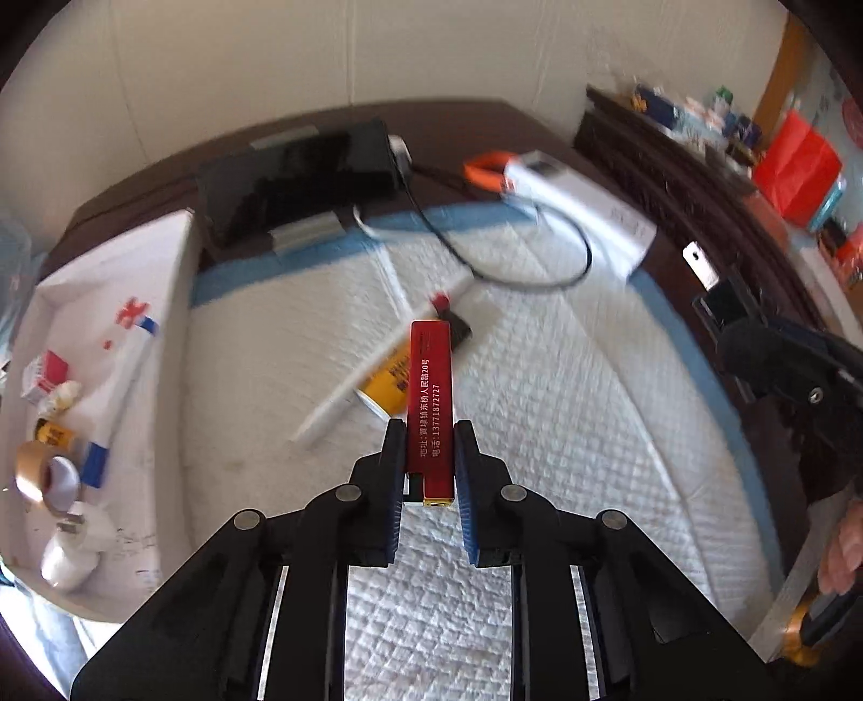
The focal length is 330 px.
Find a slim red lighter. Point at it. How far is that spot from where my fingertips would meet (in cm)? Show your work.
Where the fingertips would meet: at (426, 439), depth ~ 13.1 cm
Slim red lighter: at (430, 380), depth ~ 13.2 cm
Forward = object depth - fingertip depth = 13.2 - 13.1 = 0.1 cm
Right of the fingertips ~ 0.1 cm
Down from the fingertips ~ -2.4 cm
Total distance = sqrt(forward**2 + right**2 + down**2) = sqrt(0.1**2 + 0.1**2 + (-2.4)**2) = 2.4 cm
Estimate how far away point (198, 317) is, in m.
0.204
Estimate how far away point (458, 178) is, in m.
0.311
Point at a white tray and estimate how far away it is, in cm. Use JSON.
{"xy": [151, 263], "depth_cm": 22.6}
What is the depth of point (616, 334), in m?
0.227
